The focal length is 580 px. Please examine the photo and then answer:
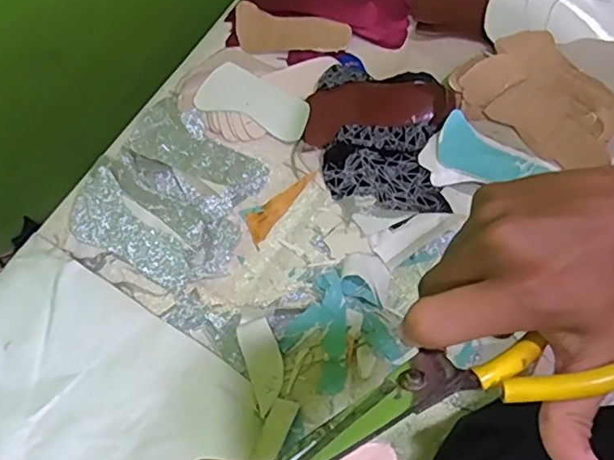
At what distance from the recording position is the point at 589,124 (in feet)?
2.468

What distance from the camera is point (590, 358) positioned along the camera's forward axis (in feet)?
0.812

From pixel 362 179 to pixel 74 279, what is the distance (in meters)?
0.378

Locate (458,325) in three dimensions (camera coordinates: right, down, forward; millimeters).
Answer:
(61, 38, 233)

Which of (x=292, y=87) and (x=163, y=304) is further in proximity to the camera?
(x=292, y=87)

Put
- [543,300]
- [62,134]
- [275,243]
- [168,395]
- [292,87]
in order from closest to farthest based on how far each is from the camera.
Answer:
[543,300] → [168,395] → [275,243] → [292,87] → [62,134]

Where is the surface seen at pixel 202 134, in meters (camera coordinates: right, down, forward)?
(-0.141, -0.129, 0.783)

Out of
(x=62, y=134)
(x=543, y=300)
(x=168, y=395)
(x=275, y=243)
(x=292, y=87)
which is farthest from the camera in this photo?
(x=62, y=134)

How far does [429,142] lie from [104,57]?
809 mm

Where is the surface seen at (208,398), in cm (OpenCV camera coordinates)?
(-11.2, 19.2, 66.1)

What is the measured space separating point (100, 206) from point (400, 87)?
0.420 meters

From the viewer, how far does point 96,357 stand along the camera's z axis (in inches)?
26.68

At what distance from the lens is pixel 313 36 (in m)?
0.822

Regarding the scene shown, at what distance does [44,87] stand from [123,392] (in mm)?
807

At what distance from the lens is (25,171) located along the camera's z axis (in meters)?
1.358

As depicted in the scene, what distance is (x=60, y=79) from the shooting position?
4.015 feet

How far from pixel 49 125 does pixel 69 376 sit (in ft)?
2.588

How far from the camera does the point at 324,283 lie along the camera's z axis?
0.714 metres

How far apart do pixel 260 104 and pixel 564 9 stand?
45.1 cm

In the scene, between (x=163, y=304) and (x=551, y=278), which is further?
(x=163, y=304)

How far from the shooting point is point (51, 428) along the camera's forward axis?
65.3 centimetres

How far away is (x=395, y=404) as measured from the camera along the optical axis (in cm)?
24.0
